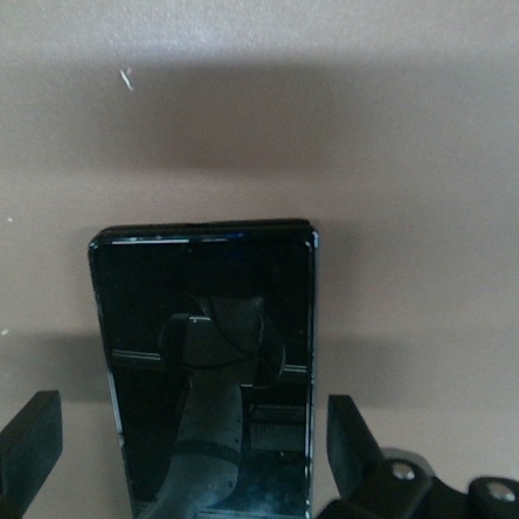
Q1. I'm trying to aim at the phone at pixel (207, 361) — tell me the sideways and up/down shift. Report lengths in cm.
A1. 0.4 centimeters right / 2.1 centimeters up

